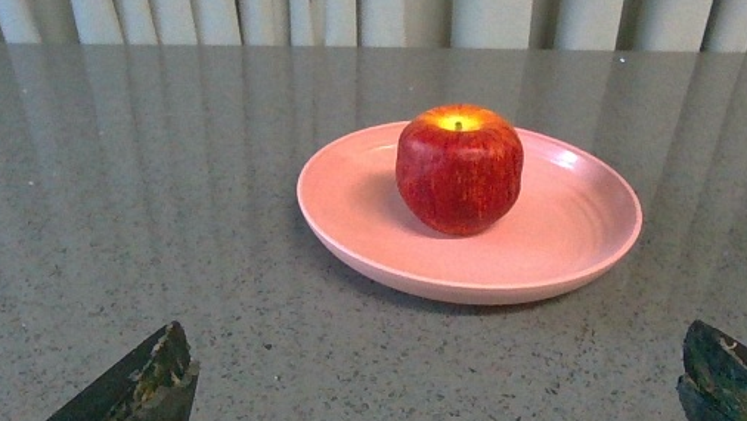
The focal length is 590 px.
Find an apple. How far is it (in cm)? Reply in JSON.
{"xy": [459, 154], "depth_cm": 30.2}
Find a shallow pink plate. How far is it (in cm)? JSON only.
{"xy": [572, 226], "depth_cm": 34.9}
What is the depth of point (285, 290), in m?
0.301
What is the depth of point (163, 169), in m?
0.428
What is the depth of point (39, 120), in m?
0.509
